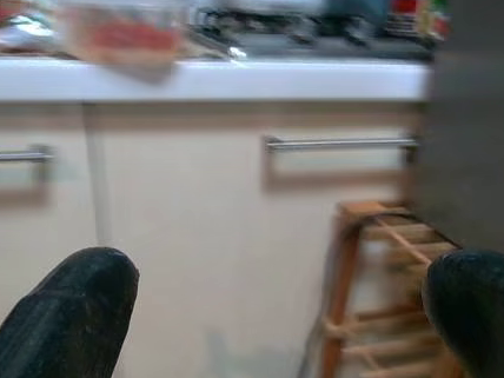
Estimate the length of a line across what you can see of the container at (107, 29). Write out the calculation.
Real size ≈ 13.0 cm
Edges: (55, 29), (184, 29)
Apparent size = 184 − 55 = 129 px
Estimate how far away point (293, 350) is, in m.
0.695
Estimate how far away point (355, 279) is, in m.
0.644
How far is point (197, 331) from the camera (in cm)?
63.6
